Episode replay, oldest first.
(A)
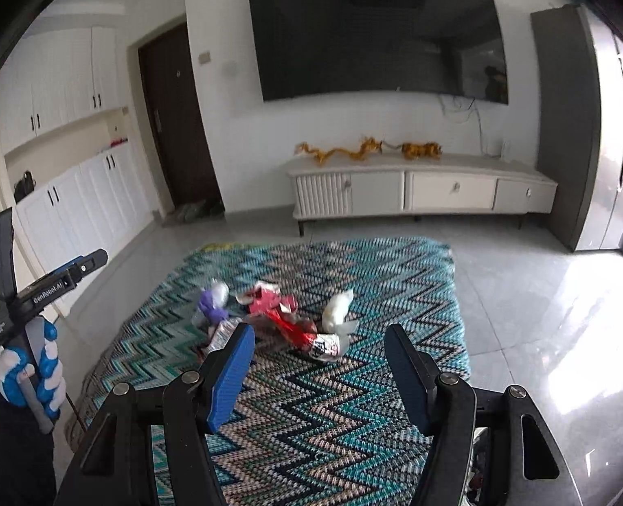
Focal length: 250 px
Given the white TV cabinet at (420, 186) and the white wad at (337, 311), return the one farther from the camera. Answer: the white TV cabinet
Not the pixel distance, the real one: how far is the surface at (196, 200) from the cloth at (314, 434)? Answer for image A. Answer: 265.4cm
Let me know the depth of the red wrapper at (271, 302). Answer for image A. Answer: 36.4cm
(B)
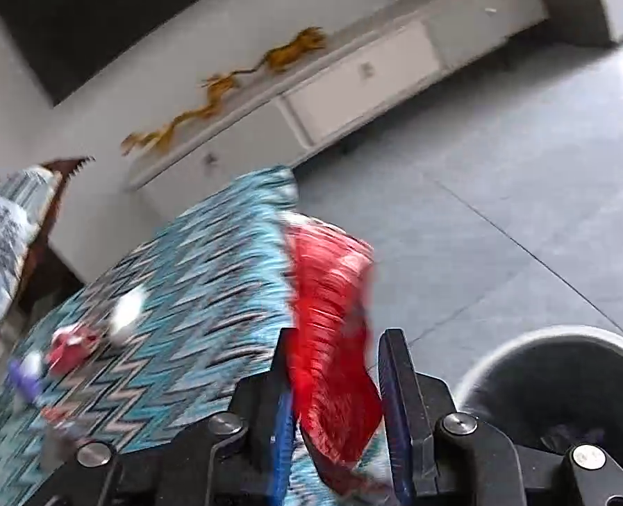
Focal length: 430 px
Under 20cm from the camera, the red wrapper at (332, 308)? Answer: yes
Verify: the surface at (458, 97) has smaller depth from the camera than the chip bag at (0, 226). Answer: no
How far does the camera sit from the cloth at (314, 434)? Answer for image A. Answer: 21.9cm
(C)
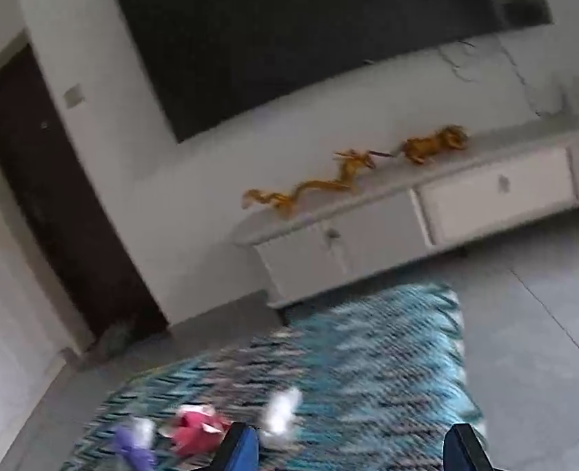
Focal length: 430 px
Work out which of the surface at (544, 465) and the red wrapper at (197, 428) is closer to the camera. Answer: the red wrapper at (197, 428)
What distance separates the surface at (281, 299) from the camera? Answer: 154.7cm
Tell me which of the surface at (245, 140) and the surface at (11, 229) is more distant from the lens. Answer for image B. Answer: the surface at (245, 140)
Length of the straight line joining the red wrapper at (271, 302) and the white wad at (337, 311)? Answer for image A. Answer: 9.9cm
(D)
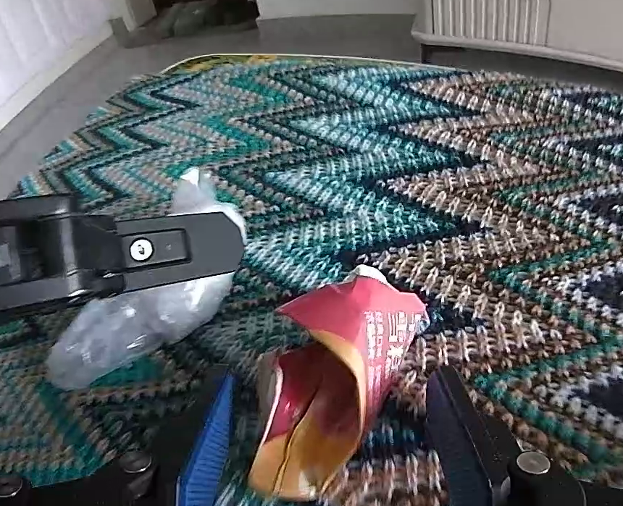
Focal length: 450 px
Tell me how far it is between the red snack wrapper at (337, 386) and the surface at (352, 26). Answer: 140.7cm
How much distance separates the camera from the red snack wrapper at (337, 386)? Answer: 12.0cm
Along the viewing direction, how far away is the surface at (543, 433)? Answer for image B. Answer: 45.9cm
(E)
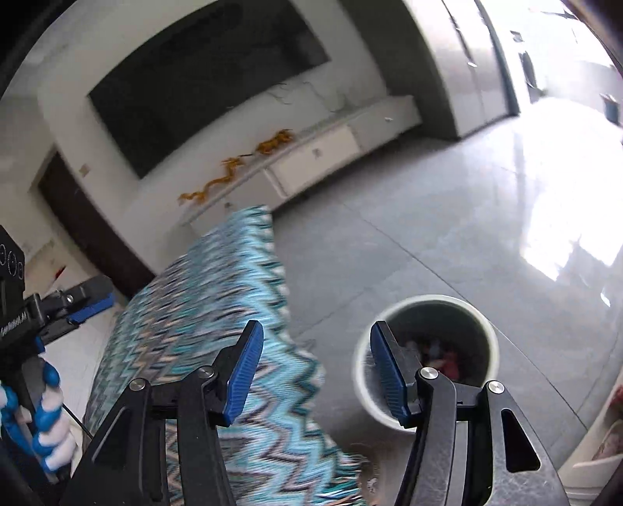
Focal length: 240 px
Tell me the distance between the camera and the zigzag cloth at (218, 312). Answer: 30.8cm
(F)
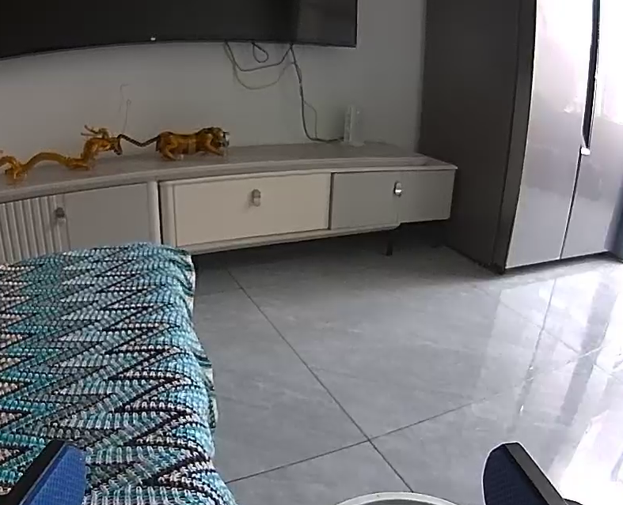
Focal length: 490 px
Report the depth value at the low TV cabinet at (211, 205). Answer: 154.2cm
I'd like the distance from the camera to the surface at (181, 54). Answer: 159.8cm
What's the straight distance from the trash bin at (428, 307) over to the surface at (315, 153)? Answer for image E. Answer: 124.0cm
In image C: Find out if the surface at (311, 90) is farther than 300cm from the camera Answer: no
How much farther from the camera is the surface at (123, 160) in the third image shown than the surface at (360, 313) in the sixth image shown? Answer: 25.8cm
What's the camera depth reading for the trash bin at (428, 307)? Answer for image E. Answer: 40.9cm
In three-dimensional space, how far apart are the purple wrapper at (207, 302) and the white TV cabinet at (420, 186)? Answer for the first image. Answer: 125.1cm
